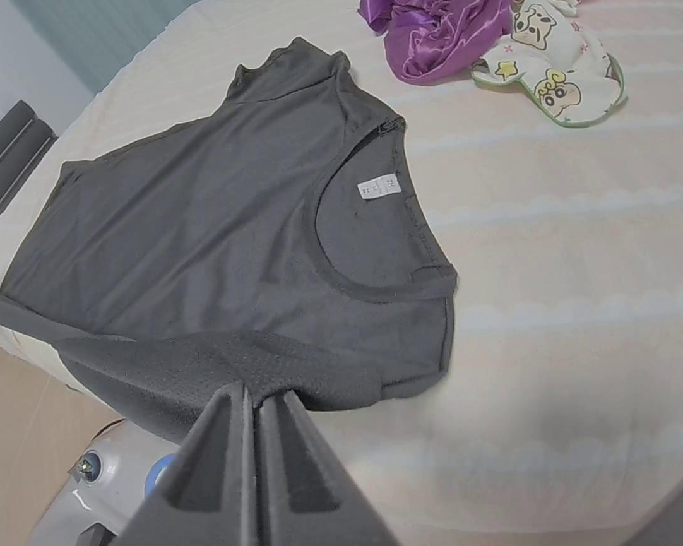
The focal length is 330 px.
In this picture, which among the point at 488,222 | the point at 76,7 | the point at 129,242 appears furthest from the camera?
the point at 76,7

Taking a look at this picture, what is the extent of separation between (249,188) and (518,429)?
0.918 ft

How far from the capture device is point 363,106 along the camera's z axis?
0.301 meters

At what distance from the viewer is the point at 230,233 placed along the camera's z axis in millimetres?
276

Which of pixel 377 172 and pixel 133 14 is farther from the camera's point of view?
pixel 133 14

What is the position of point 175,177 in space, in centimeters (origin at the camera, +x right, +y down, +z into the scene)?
(-19.4, -11.2, 34.2)

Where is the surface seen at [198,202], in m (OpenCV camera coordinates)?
(-0.145, -0.071, 0.308)

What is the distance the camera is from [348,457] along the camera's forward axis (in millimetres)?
186

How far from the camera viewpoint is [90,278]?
292mm

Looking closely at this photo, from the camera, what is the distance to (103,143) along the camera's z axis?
496 mm

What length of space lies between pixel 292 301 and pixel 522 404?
153 mm

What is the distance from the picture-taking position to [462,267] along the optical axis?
220mm

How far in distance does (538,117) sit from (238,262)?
0.287 metres

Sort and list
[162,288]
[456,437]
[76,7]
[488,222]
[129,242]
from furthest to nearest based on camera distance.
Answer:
[76,7] > [129,242] > [162,288] > [488,222] > [456,437]

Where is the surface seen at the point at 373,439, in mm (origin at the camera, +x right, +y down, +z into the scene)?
(22, 95, 186)

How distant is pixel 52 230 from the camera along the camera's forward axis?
366mm

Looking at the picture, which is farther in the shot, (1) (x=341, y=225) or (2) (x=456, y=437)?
(1) (x=341, y=225)

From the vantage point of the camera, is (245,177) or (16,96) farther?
(16,96)

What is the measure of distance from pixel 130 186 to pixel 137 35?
192.4 cm

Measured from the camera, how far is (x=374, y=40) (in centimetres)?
38.9

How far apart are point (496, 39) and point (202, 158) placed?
1.109 feet

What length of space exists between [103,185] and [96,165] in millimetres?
96

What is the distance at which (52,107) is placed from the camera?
151.8 centimetres
